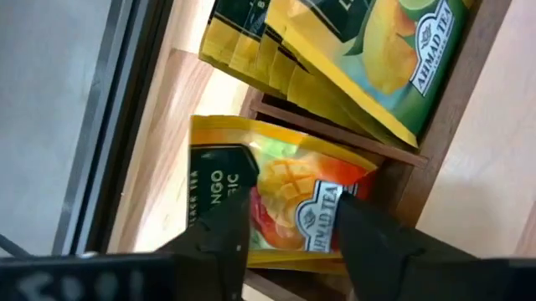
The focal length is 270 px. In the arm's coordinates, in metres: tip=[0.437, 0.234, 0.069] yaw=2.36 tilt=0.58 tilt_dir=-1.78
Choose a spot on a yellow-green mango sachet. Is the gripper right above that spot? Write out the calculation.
Yellow-green mango sachet: at (280, 196)
Spot straight below the gripper: (295, 200)
Gap right in the picture: about -0.002 m
Gap up in the picture: about 0.002 m
Picture right, in the arm's axes = (cos(yaw), sin(yaw)) = (cos(2.36), sin(2.36)) = (-0.710, 0.704)
Picture up, in the arm's axes = (-sin(yaw), cos(yaw)) = (-0.704, -0.710)
Move = gap right * picture right + gap up * picture up = -0.002 * (-0.710, 0.704) + 0.002 * (-0.704, -0.710) = (0.000, -0.003) m
New position = tip + move = (0.437, 0.234) + (0.000, -0.003) = (0.437, 0.231) m
Length of the move = sqrt(0.000^2 + (-0.003)^2) = 0.003 m
Lined up (within 0.02 m)? 0.003 < 0.02, so yes
